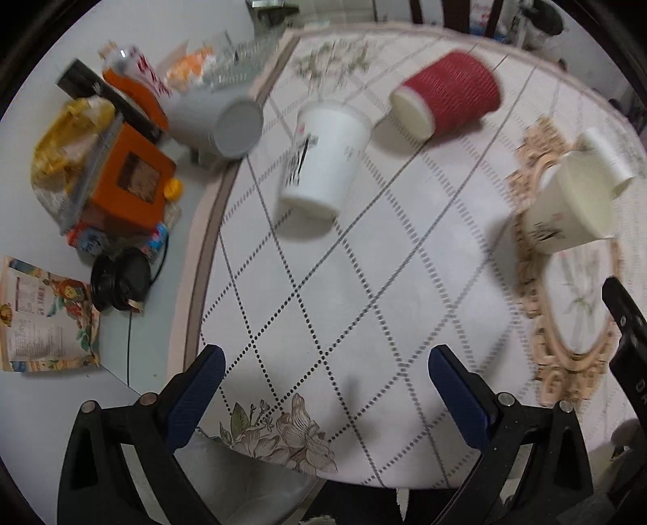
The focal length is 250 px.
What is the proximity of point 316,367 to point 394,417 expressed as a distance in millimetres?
79

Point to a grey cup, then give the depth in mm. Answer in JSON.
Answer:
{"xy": [218, 117], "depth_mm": 192}

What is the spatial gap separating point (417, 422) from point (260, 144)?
328 mm

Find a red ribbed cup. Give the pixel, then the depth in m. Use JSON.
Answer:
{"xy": [449, 93], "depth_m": 0.159}

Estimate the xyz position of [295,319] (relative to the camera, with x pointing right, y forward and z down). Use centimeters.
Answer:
(-2.6, 20.8, 3.9)

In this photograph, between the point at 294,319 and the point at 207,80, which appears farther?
the point at 207,80

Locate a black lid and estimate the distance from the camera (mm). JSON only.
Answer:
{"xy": [117, 279], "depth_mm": 257}

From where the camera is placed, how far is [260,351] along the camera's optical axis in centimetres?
20.9

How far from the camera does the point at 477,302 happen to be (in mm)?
179

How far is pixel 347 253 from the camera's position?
211 millimetres

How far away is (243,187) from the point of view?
248mm

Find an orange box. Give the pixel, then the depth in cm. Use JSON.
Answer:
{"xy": [130, 182], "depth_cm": 21.3}

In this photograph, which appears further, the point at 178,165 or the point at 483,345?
the point at 178,165

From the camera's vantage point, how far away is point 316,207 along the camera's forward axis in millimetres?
190

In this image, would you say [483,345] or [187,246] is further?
[187,246]

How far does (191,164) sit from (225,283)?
18.5cm

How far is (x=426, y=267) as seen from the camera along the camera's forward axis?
19.5cm

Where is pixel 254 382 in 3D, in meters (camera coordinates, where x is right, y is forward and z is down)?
(-0.065, 0.204, 0.099)

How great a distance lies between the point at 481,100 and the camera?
160 millimetres

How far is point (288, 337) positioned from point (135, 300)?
21.0cm

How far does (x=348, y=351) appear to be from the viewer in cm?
19.4
